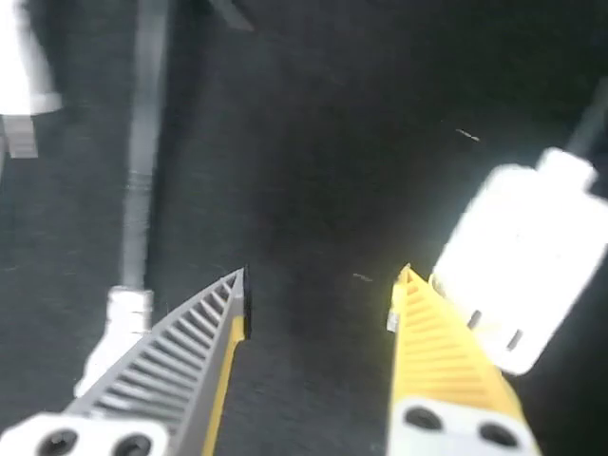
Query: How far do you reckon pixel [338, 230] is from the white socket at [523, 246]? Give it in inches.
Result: 2.0 in
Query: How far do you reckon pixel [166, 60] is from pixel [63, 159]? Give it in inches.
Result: 1.9 in
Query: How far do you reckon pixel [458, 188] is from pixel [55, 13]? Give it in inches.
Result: 5.3 in
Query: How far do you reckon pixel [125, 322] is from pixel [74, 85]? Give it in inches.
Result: 3.1 in
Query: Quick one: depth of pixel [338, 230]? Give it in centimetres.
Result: 13.4 cm
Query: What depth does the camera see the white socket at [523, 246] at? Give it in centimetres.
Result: 11.2 cm
